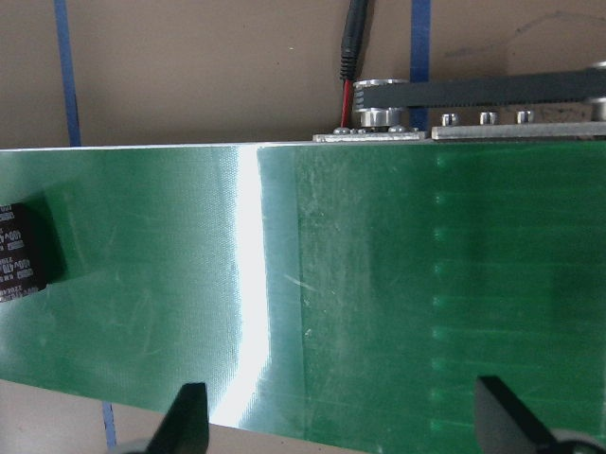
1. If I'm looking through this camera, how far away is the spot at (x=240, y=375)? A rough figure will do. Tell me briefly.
Seen from the camera, the spot at (x=240, y=375) lies at a depth of 23 cm.
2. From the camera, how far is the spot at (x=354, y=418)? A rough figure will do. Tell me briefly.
The spot at (x=354, y=418) appears at a camera distance of 21 cm.
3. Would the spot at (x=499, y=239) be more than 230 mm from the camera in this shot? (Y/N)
N
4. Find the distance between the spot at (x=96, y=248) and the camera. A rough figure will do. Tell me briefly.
From where the picture was taken, the spot at (x=96, y=248) is about 25 cm away.
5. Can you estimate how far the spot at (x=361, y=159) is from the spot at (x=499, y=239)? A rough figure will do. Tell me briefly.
The distance separating the spot at (x=499, y=239) and the spot at (x=361, y=159) is roughly 7 cm.
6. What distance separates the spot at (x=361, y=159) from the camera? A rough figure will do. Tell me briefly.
The spot at (x=361, y=159) sits 19 cm from the camera.
